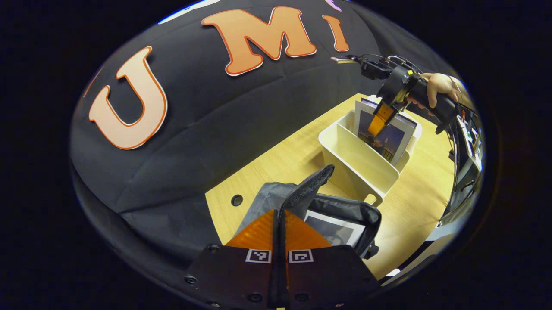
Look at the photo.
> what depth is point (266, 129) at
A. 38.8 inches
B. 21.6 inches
B. 21.6 inches
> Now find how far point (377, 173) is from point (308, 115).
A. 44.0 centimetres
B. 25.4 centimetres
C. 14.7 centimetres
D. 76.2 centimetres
A. 44.0 centimetres
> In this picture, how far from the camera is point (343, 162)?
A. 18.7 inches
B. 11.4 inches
B. 11.4 inches
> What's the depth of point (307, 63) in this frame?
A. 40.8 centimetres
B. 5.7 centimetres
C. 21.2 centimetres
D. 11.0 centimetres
A. 40.8 centimetres
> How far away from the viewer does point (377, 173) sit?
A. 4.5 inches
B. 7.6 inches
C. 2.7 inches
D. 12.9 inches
D. 12.9 inches
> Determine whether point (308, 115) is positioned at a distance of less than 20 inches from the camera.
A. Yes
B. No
B. No
